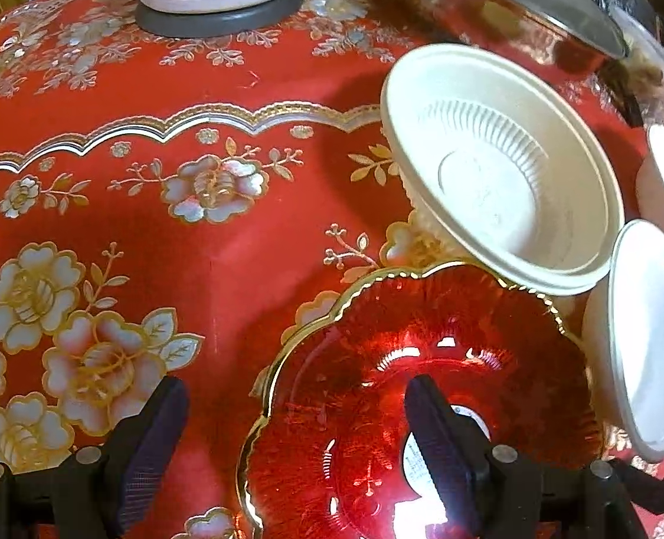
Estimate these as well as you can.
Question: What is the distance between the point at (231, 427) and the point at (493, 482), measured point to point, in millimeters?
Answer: 102 millimeters.

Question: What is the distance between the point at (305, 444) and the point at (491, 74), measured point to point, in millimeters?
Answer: 219 millimeters.

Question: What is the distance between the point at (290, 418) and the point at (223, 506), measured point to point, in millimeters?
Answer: 51 millimeters.

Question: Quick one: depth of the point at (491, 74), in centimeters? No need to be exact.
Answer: 18 centimeters.

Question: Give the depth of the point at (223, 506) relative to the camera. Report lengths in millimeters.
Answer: 119 millimeters.

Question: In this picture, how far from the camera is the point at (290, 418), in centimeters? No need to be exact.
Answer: 12 centimeters.

